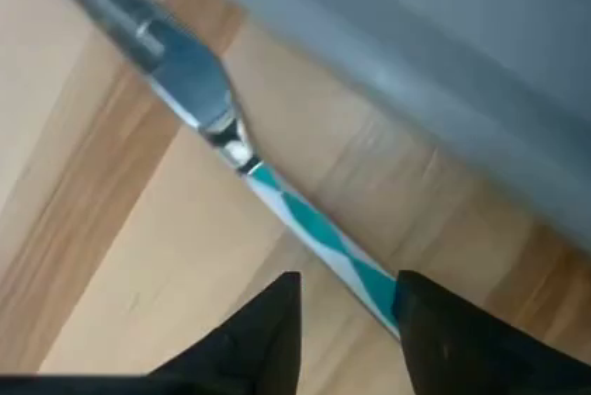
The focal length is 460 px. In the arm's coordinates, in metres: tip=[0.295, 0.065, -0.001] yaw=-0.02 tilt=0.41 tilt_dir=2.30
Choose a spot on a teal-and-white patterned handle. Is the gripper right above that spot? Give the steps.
Teal-and-white patterned handle: pixel (316, 235)
Where the gripper would land: (358, 286)
Gap right in the picture ~ -0.011 m
Gap up in the picture ~ 0.013 m
Picture right, in the arm's axes = (cos(yaw), sin(yaw)) = (cos(-0.02), sin(-0.02)) = (1.000, -0.020)
Picture up, in the arm's axes = (-sin(yaw), cos(yaw)) = (0.020, 1.000)
Move = gap right * picture right + gap up * picture up = -0.011 * (1.000, -0.020) + 0.013 * (0.020, 1.000) = (-0.011, 0.013) m
New position = tip + move = (0.295, 0.065) + (-0.011, 0.013) = (0.284, 0.078) m
Length of the move = sqrt((-0.011)**2 + 0.013**2) = 0.017 m
Lined up (within 0.02 m)? 0.017 < 0.02, so yes
